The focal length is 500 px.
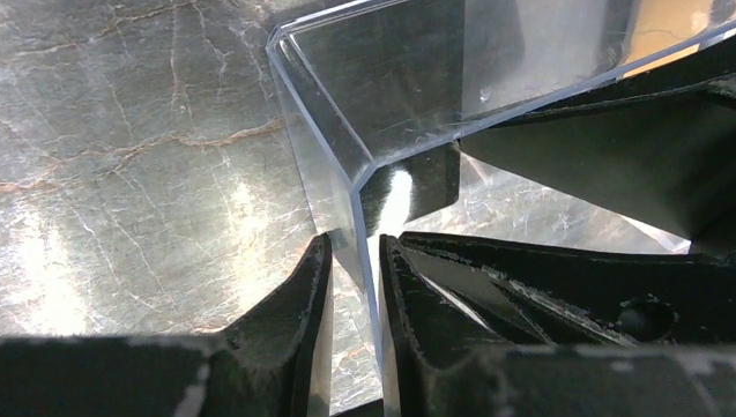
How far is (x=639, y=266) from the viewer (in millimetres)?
95

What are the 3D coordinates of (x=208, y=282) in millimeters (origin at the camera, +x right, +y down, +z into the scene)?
(-57, 26, 180)

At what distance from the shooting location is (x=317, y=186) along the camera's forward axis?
170 millimetres

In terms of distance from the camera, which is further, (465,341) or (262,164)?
(262,164)

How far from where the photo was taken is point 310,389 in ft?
0.220

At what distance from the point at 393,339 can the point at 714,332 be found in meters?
0.051

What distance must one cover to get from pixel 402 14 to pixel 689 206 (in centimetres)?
9.8

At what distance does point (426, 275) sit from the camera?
0.464 ft

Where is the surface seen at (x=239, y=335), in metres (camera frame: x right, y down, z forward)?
(-0.020, 0.020, 0.079)

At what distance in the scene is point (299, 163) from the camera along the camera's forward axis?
161mm

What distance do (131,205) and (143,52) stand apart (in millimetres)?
48

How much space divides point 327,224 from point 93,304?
0.082 meters

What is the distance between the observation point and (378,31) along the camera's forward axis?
5.52 inches

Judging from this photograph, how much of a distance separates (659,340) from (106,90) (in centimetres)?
12.9

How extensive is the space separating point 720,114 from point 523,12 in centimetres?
6.7

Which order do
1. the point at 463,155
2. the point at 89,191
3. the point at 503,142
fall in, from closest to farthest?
1. the point at 89,191
2. the point at 503,142
3. the point at 463,155

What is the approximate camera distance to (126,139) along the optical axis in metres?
0.130

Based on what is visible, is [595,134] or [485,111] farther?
[485,111]

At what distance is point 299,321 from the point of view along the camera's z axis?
8.6cm

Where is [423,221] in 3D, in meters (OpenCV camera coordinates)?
(0.023, 0.005, 0.207)

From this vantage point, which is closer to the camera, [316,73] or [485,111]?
[316,73]

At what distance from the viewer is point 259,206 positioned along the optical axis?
0.166m

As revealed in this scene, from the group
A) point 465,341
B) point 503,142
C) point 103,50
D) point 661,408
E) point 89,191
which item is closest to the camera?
point 661,408
